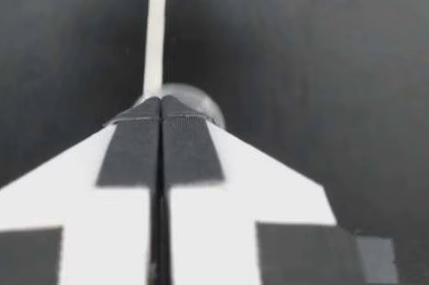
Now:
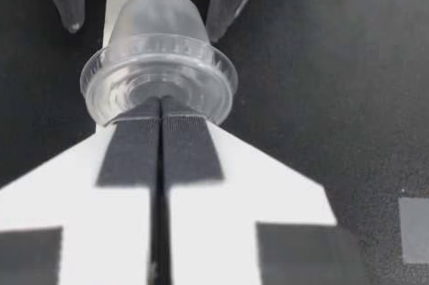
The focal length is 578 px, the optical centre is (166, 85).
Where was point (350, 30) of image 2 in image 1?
[312, 125]
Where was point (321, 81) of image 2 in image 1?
[292, 161]
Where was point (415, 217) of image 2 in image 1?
[363, 253]
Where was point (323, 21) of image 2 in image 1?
[293, 119]
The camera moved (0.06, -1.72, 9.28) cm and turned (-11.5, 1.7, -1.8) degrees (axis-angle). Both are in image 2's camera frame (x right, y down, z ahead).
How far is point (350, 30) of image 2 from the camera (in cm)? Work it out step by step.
In image 1: (312, 125)
Lens distortion: small
Without the rotation = (312, 125) rotated by (11.5, -1.7, 1.8) degrees = (295, 13)
Parallax in x = 295 - 350 = -55 px
Pixels from centre = 295 - 166 = 129 px
Depth = (focal length · move right - pixels from centre · move ahead) / parallax = (578 · 0.06 - 129 · 9.28) / (-55) = (34.68 - 1197.12) / (-55) = -1162.44 / (-55) = 21.1 cm
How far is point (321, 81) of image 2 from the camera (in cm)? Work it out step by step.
In image 1: (292, 161)
Lens distortion: small
Without the rotation = (292, 161) rotated by (11.5, -1.7, 1.8) degrees = (273, 48)
Parallax in x = 273 - 321 = -48 px
Pixels from centre = 273 - 166 = 107 px
Depth = (focal length · move right - pixels from centre · move ahead) / parallax = (578 · 0.06 - 107 · 9.28) / (-48) = (34.68 - 992.96) / (-48) = -958.28 / (-48) = 20.0 cm
